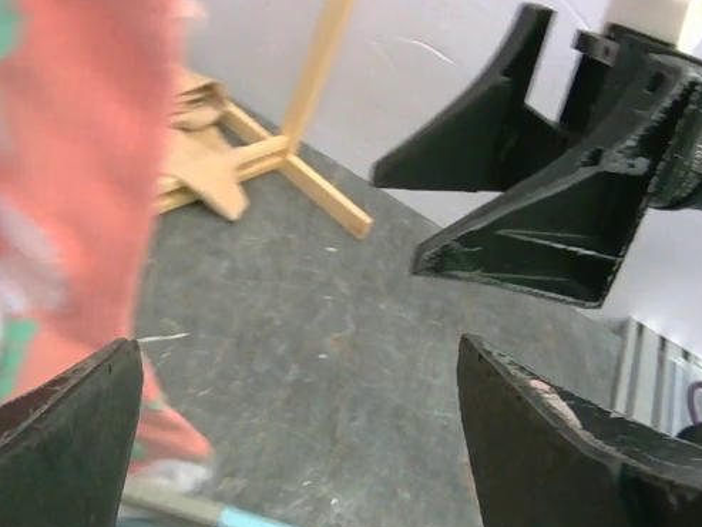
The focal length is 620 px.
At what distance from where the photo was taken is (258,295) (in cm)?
57.3

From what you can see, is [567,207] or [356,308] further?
[356,308]

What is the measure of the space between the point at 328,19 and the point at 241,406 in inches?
14.93

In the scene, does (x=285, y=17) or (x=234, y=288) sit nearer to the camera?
(x=234, y=288)

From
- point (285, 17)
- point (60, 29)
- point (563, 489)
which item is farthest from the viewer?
point (285, 17)

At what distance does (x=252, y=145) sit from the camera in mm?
667

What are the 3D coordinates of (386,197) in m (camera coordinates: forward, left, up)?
(0.765, -0.042, 0.081)

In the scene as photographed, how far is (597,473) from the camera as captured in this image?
0.260ft

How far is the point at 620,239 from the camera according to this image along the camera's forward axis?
0.839 feet

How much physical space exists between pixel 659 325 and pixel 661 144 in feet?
1.953

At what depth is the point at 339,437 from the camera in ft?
1.633

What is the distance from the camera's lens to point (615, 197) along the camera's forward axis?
251mm

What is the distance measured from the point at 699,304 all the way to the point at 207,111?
1.992 ft

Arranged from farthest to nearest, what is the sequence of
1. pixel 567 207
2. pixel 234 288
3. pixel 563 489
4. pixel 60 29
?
pixel 234 288 → pixel 567 207 → pixel 60 29 → pixel 563 489

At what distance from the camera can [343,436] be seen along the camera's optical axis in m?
0.501

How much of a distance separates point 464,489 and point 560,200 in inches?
13.18

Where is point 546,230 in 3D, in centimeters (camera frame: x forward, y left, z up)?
(25.7, -7.9, 1.3)

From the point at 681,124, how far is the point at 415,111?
534 millimetres

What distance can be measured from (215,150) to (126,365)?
1.872 ft

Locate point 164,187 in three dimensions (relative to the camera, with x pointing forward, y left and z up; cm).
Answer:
(57.2, 17.7, 7.2)

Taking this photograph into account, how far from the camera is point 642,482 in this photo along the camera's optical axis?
7.0cm

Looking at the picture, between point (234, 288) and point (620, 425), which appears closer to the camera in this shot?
point (620, 425)

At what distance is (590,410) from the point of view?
10.0 cm
